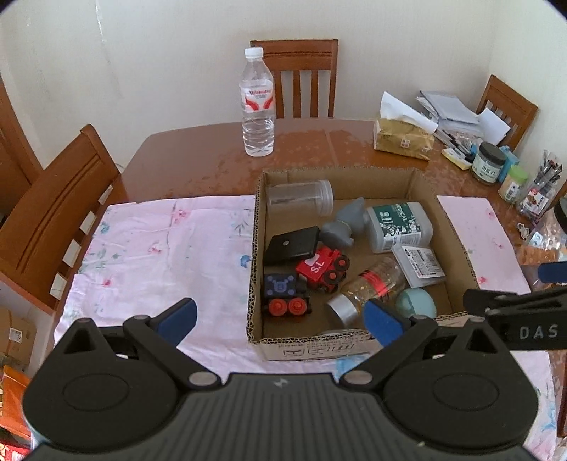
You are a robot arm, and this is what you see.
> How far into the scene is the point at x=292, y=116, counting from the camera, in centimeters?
about 119.6 cm
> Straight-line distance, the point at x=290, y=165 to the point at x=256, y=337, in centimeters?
about 36.1 cm
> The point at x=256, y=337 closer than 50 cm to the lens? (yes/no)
yes
